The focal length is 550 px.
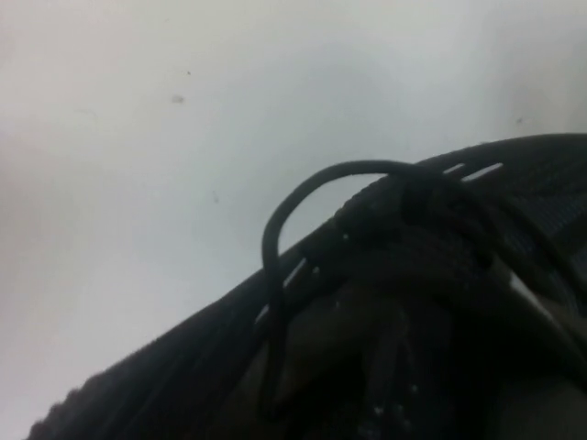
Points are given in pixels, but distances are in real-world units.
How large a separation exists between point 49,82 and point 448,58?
0.936 feet

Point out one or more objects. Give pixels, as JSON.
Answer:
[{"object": "shoe", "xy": [440, 276]}]

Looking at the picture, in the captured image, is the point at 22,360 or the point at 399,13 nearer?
the point at 22,360

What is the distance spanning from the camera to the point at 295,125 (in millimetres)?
386

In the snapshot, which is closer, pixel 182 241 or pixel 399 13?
pixel 182 241

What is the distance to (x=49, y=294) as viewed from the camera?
336mm

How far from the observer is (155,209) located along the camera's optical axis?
35.8cm

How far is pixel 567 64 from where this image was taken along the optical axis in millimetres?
418

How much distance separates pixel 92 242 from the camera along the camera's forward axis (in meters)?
0.348

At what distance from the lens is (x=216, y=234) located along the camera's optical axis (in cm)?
35.5

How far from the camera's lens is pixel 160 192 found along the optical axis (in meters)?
0.362

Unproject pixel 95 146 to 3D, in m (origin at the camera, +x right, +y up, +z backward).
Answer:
(-0.126, 0.053, -0.369)

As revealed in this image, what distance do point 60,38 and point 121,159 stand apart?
106 mm

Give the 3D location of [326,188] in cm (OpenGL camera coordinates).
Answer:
(2.8, 2.6, -37.2)

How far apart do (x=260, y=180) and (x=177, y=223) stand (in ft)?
0.203

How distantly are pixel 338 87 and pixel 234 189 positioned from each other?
4.32 inches

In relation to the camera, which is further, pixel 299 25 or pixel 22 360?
pixel 299 25

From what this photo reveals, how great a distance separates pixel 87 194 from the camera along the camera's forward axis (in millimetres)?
358
